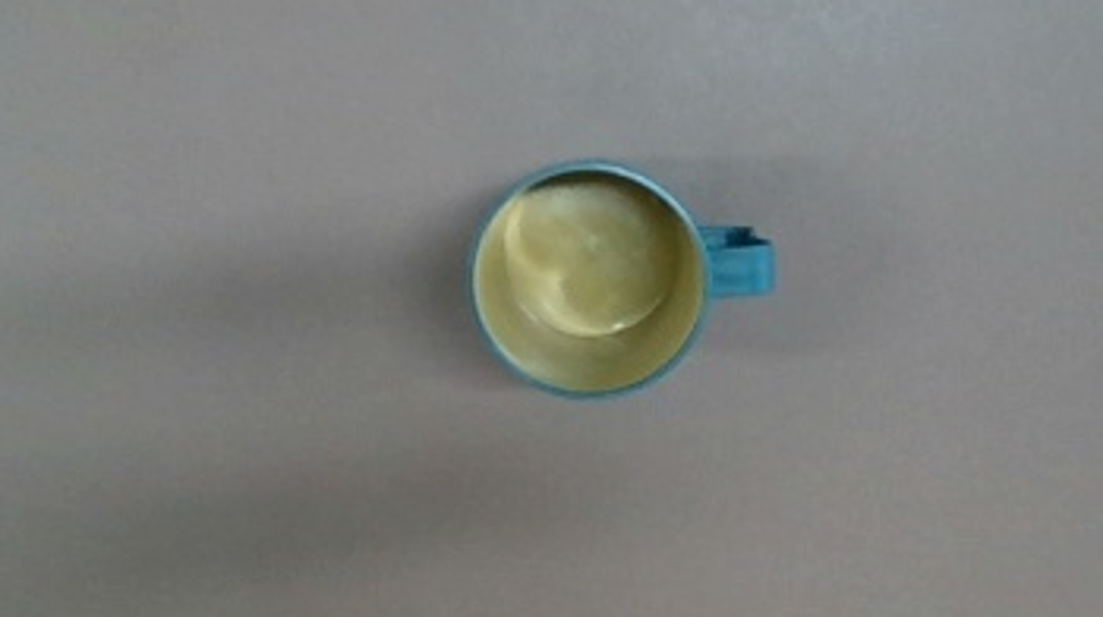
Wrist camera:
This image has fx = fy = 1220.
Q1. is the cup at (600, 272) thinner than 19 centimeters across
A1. yes

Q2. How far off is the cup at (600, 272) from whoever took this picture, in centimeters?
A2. 50.6 centimeters

